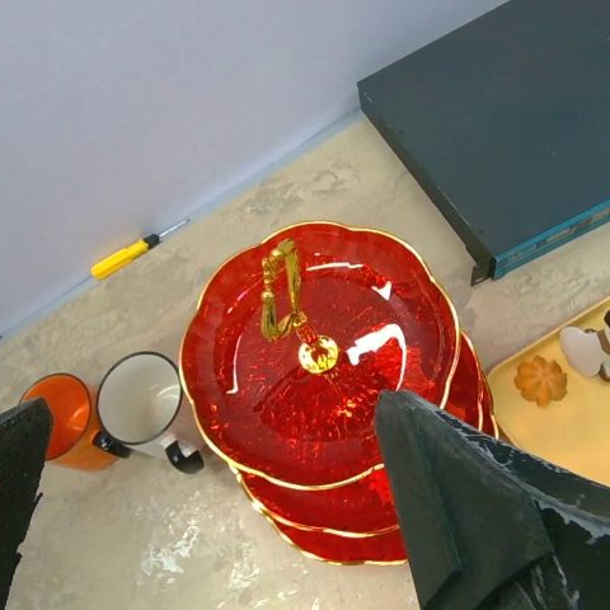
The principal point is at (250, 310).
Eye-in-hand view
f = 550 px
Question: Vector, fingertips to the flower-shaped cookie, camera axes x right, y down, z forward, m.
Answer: [0.268, 0.037, 0.338]

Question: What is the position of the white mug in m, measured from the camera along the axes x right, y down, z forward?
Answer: [-0.108, 0.089, 0.537]

